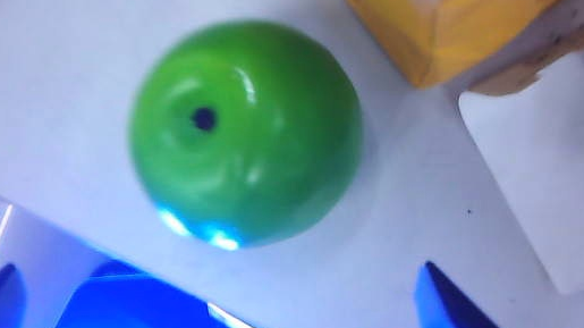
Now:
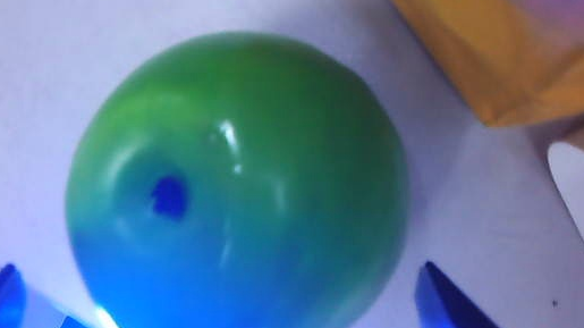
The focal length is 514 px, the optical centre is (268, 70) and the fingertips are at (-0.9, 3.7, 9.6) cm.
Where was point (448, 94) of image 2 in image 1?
[392, 71]
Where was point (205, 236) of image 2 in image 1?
[228, 142]
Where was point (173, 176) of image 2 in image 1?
[207, 105]
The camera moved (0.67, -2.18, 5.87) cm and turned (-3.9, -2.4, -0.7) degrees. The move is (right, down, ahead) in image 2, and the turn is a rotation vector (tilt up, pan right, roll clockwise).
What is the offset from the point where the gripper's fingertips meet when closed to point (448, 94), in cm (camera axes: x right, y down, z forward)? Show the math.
Same point in image 1: (392, 71)
Lens distortion: small
With the camera's turn undone = (392, 71) rotated by (3.9, 2.4, 0.7) degrees = (416, 37)
Shift in y = 37 - 94 = -57 px
Pixels from centre = 37 - 70 = -33 px
Depth = (focal length * move down - pixels from centre * move ahead) / shift = (514 * (-2.18) - (-33) * 5.87) / (-57) = (-1120.52 - (-193.71)) / (-57) = -926.81 / (-57) = 16.3 cm
Right of the camera = (x - centre x) * depth / focal length = (448 - 268) * 16.3 / 514 = 5.7 cm
Down from the camera = (y - centre y) * depth / focal length = (94 - 70) * 16.3 / 514 = 0.8 cm
From the fingertips = (right, down, depth) - fingertips = (5.7, 0.8, 16.3) - (-0.9, 3.7, 9.6) = (6.6, -2.9, 6.7) cm
Would closing now pinch that exact spot? no
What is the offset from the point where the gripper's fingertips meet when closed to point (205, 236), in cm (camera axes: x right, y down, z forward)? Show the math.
Same point in image 1: (228, 142)
Lens distortion: small
With the camera's turn undone = (228, 142) rotated by (3.9, 2.4, 0.7) degrees = (249, 106)
Shift in y = 106 - 236 = -130 px
Pixels from centre = 106 - 70 = 36 px
Depth = (focal length * move down - pixels from centre * move ahead) / shift = (514 * (-2.18) - 36 * 5.87) / (-130) = (-1120.52 - 211.32) / (-130) = -1331.84 / (-130) = 10.2 cm
Right of the camera = (x - centre x) * depth / focal length = (205 - 268) * 10.2 / 514 = -1.3 cm
Down from the camera = (y - centre y) * depth / focal length = (236 - 70) * 10.2 / 514 = 3.3 cm
From the fingertips = (right, down, depth) - fingertips = (-1.3, 3.3, 10.2) - (-0.9, 3.7, 9.6) = (-0.4, -0.4, 0.6) cm
Would closing now pinch that exact spot? maybe
